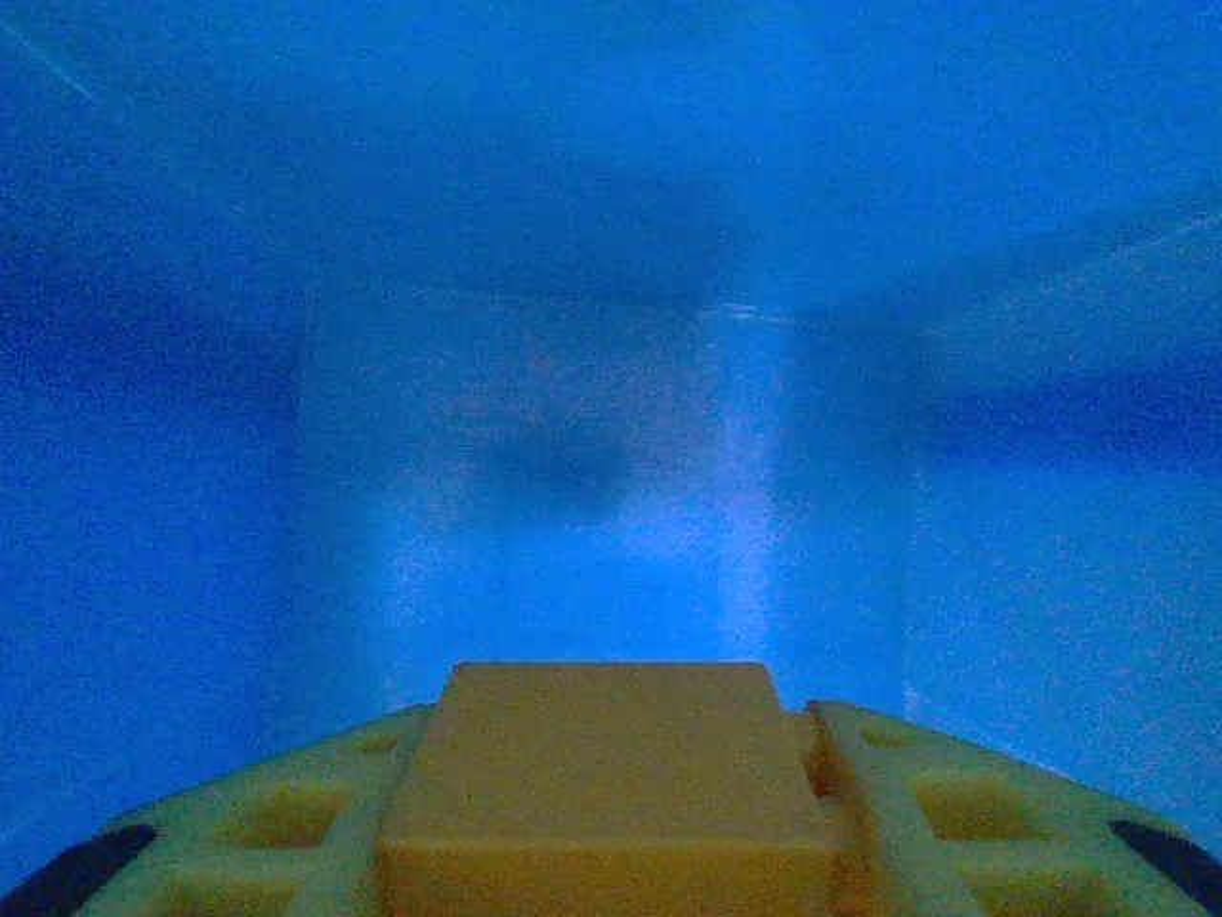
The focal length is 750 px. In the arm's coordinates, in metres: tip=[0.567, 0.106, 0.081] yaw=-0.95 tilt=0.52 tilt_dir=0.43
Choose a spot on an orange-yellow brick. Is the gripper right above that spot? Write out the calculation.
Orange-yellow brick: pixel (602, 791)
Where the gripper would land: (624, 743)
Error right in the picture ≈ -0.005 m
Error up in the picture ≈ 0.005 m, after correcting for the viewing angle (in raw pixels, the point is below the landing spot)
Picture right, in the arm's axes = (cos(yaw), sin(yaw)) = (cos(-0.95), sin(-0.95)) = (0.582, -0.813)
Picture up, in the arm's axes = (-sin(yaw), cos(yaw)) = (0.813, 0.582)
Move = error right × picture right + error up × picture up = -0.005 × (0.582, -0.813) + 0.005 × (0.813, 0.582) = (0.001, 0.007) m
Goal = tip + move = (0.567, 0.106) + (0.001, 0.007) = (0.568, 0.113) m
Distance to move = √(0.001² + 0.007²) = 0.007 m
Lined up (within 0.02 m)? 0.007 < 0.02, so yes
